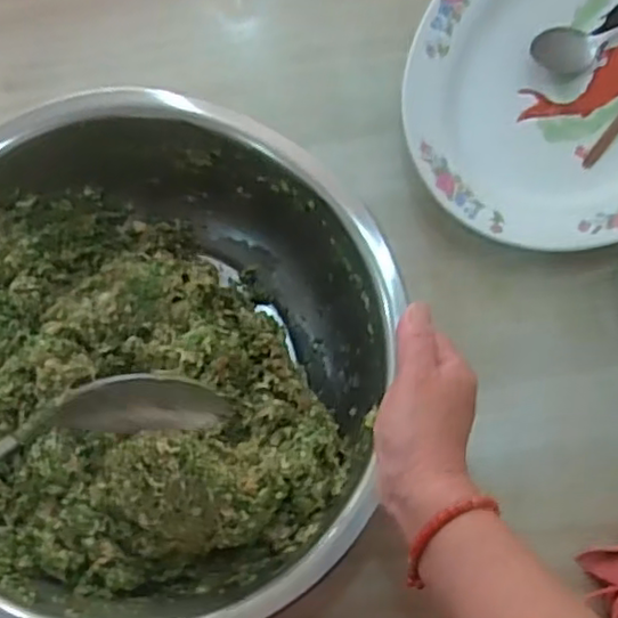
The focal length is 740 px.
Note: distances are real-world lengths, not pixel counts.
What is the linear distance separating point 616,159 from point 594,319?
120 mm

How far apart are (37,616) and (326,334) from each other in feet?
0.904

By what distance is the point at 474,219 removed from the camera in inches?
21.89

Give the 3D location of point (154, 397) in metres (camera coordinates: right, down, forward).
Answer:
(-0.088, 0.050, 0.413)

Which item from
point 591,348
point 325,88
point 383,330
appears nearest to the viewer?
point 383,330

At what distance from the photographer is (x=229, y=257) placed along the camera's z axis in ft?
1.905

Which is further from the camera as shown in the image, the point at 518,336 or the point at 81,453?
the point at 518,336

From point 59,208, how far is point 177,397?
0.211 m

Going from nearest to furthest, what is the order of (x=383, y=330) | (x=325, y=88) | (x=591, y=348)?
1. (x=383, y=330)
2. (x=591, y=348)
3. (x=325, y=88)

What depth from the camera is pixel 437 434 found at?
406 mm

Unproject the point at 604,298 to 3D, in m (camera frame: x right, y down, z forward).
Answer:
(0.217, -0.005, 0.570)

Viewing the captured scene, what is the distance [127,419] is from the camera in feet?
1.349

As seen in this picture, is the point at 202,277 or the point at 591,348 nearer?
the point at 202,277

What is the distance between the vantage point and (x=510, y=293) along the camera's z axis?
22.81 inches

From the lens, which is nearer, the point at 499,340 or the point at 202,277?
the point at 202,277

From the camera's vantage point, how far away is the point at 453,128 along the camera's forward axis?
589mm

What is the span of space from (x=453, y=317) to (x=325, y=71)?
0.728 ft

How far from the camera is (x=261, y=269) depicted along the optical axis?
0.575 meters

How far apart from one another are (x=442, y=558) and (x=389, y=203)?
294 mm

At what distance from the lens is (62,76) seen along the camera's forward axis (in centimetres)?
63.5

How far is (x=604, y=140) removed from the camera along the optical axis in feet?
1.950

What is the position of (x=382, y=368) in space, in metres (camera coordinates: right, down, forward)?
(0.046, 0.039, 0.469)

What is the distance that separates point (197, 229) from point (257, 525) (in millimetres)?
239
